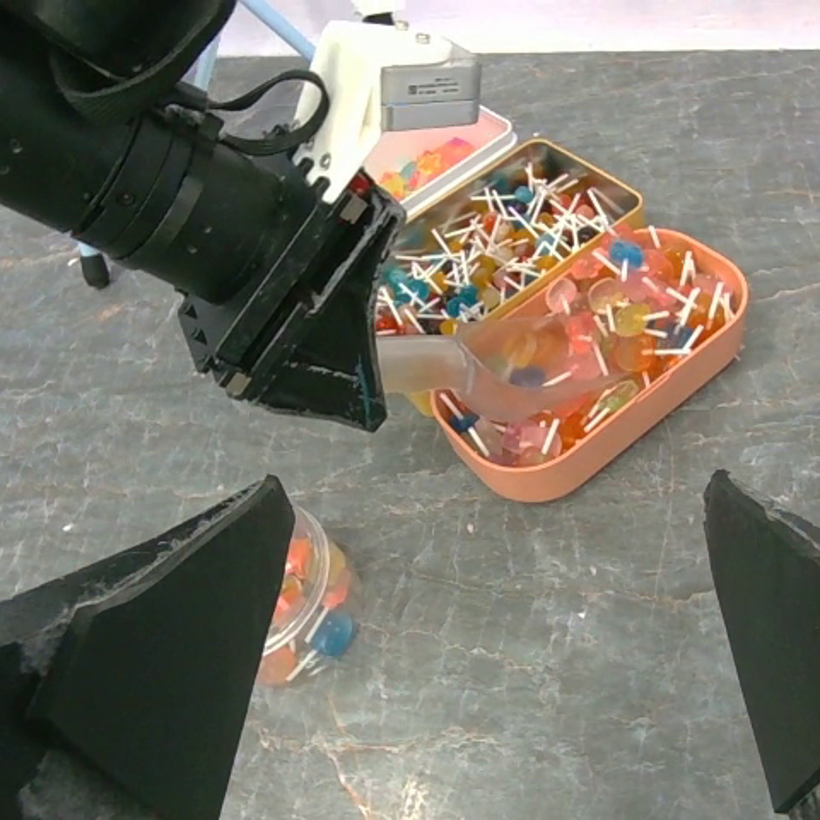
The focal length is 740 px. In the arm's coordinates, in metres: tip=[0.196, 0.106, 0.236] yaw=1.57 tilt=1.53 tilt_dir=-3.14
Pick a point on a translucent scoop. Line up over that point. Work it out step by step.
Translucent scoop: at (518, 366)
Going straight down, the gripper lands at: (608, 749)
Gap right in the picture ~ -0.027 m
Gap up in the picture ~ 0.182 m
Picture right, in the arm's axes = (cos(yaw), sin(yaw)) = (cos(1.57), sin(1.57)) = (0.001, 1.000)
Picture up, in the arm's axes = (-sin(yaw), cos(yaw)) = (-1.000, 0.001)
Move = gap right * picture right + gap up * picture up = -0.027 * (0.001, 1.000) + 0.182 * (-1.000, 0.001) = (-0.182, -0.027) m
Goal = tip + move = (0.196, 0.106) + (-0.182, -0.027) = (0.014, 0.079) m
Distance to move = sqrt((-0.182)**2 + (-0.027)**2) = 0.184 m
Lined up before the move (within 0.02 m)? 0.184 >= 0.02, so no
